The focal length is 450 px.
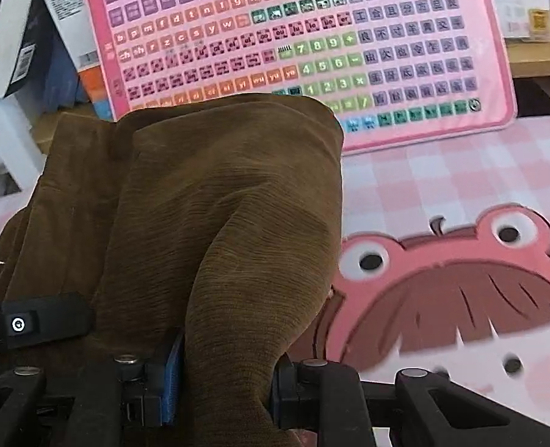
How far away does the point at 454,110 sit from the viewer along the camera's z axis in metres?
0.317

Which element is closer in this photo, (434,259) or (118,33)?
(434,259)

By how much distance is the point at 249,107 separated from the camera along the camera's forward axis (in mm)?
176

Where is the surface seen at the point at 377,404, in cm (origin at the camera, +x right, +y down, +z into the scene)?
(2.2, 3.7, 8.8)

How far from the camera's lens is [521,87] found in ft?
1.205

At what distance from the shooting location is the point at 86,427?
0.211ft

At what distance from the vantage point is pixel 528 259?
0.229m

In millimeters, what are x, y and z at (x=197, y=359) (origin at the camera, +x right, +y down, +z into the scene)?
(-20, 36, 114)

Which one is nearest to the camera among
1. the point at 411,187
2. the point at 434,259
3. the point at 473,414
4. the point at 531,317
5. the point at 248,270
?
the point at 473,414

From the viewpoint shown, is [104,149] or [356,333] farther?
[356,333]

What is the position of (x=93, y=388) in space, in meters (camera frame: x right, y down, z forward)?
(-0.034, 0.031, 0.077)

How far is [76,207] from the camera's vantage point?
0.162 meters

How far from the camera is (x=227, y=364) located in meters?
0.112

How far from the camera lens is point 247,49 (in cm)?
32.1

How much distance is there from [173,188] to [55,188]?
0.057 meters

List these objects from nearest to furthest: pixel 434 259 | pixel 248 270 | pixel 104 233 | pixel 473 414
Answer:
1. pixel 473 414
2. pixel 248 270
3. pixel 104 233
4. pixel 434 259

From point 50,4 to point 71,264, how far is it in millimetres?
291

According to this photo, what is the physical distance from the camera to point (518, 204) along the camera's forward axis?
0.853ft

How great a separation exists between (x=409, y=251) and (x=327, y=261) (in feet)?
0.416

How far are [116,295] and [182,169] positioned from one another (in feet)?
0.161

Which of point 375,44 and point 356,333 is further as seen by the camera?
point 375,44

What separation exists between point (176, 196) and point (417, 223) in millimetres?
172

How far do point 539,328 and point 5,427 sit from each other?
0.225 m
